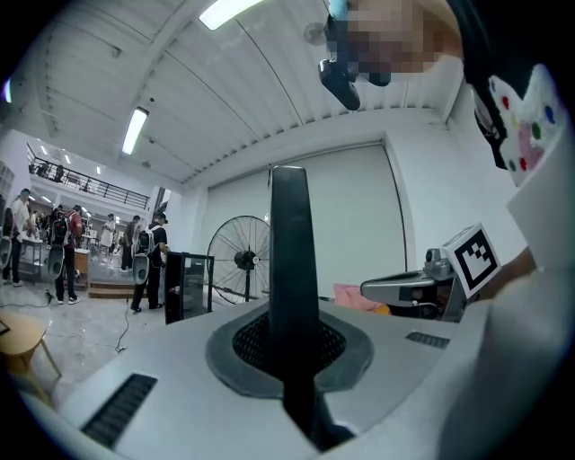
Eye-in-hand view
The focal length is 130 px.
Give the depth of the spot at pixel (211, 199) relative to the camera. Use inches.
That's 107.0 inches.
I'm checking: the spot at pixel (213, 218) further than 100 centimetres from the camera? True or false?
True
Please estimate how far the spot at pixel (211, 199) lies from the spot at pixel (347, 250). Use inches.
Close to 109.9 inches.
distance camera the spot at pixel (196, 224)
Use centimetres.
It's roughly 257.2 centimetres from the lens.
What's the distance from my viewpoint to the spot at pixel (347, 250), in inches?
56.6 inches or so.
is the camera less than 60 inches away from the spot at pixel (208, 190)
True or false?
False
